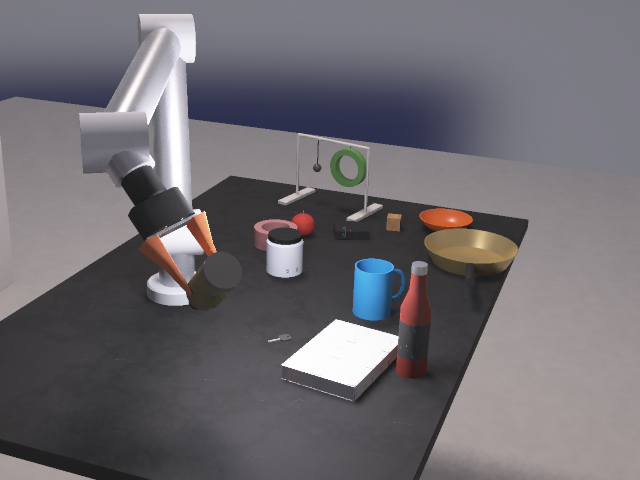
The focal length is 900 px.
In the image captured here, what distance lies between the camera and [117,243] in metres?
4.786

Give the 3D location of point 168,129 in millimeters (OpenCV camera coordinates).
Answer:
(-327, -239, 1936)

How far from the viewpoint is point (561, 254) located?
485.9cm

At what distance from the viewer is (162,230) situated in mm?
1535

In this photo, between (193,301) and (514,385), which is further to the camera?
(514,385)

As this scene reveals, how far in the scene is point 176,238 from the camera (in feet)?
6.458

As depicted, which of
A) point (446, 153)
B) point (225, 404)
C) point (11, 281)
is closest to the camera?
point (225, 404)

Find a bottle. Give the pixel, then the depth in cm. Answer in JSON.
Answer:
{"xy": [414, 326], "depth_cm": 171.1}

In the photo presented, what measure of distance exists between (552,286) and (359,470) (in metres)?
3.184

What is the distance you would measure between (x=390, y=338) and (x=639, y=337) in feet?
8.195

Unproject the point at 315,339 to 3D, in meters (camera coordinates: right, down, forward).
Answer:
(-0.009, 0.202, 1.824)

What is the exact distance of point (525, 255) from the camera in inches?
190.08

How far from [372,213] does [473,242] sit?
35.0 centimetres

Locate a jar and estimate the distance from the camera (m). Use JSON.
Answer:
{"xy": [284, 253], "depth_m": 2.145}

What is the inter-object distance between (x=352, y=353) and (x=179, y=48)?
73.5cm

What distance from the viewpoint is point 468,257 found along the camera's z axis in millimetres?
2332

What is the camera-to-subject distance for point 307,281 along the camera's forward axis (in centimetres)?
216.5

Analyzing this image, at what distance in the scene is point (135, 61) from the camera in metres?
1.766
